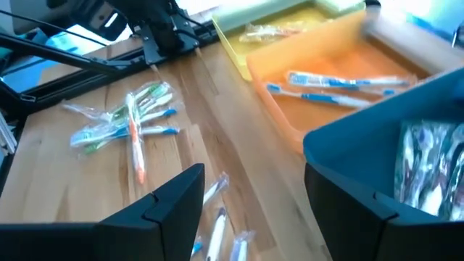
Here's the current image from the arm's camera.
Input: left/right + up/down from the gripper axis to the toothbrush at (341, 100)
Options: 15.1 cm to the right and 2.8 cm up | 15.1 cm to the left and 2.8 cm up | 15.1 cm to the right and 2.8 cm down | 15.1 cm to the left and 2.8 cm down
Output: 15.1 cm to the right and 2.8 cm down
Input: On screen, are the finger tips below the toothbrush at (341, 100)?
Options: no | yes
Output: yes
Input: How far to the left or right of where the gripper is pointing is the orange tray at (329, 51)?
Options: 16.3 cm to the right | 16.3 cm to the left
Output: 16.3 cm to the right
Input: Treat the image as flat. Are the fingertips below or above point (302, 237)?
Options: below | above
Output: above
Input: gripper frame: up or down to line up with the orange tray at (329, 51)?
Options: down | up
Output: up
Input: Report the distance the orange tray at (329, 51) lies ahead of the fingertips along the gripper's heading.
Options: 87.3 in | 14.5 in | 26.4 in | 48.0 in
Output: 14.5 in
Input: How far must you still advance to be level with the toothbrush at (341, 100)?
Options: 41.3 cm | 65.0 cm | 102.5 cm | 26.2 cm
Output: 26.2 cm
